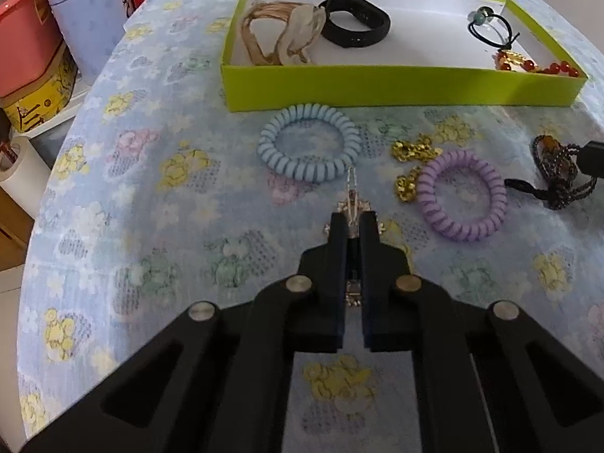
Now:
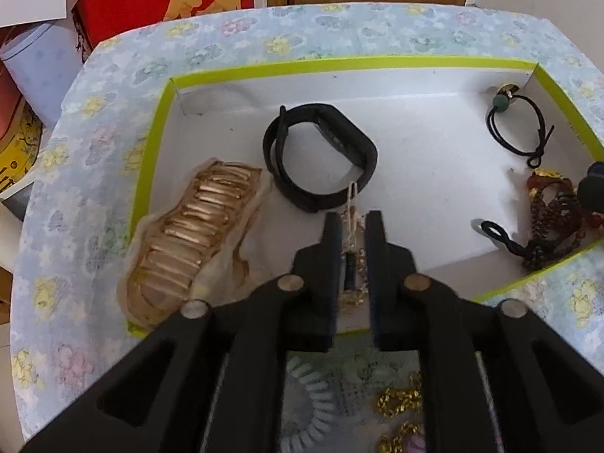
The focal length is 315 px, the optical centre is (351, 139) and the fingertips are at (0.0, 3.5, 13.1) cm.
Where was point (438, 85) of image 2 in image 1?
[433, 4]
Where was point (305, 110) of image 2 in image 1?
[341, 1]
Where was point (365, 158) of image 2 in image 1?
[382, 21]
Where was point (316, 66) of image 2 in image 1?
out of view
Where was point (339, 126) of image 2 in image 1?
[365, 8]
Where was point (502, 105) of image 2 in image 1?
[480, 20]
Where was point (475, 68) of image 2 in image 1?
out of view
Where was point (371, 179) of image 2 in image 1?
[386, 39]
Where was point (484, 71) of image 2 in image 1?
out of view
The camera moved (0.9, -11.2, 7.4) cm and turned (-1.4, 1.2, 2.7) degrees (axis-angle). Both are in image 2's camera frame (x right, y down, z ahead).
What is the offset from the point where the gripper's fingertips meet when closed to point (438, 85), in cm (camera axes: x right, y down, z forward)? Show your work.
In image 1: (433, 4)
Lens distortion: too large to triangulate
Estimated depth ≈ 22.3 cm
Right of the camera ≈ 6.4 cm
Down from the camera ≈ -4.0 cm
From the fingertips = (right, down, depth) - fingertips = (6.4, -4.0, 22.3) - (0.0, 3.5, 13.1) = (6.4, -7.5, 9.2) cm
If I closed now, would that point be between the fingertips? no
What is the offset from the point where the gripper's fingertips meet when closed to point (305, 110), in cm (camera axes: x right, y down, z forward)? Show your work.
In image 1: (341, 1)
Lens distortion: too large to triangulate
Estimated depth ≈ 18.2 cm
Right of the camera = (x - centre x) · depth / focal length = (305 - 351) · 18.2 / 315 = -2.7 cm
Down from the camera = (y - centre y) · depth / focal length = (110 - 139) · 18.2 / 315 = -1.7 cm
From the fingertips = (right, down, depth) - fingertips = (-2.7, -1.7, 18.2) - (0.0, 3.5, 13.1) = (-2.7, -5.2, 5.1) cm
If I closed now, would that point be between the fingertips? no
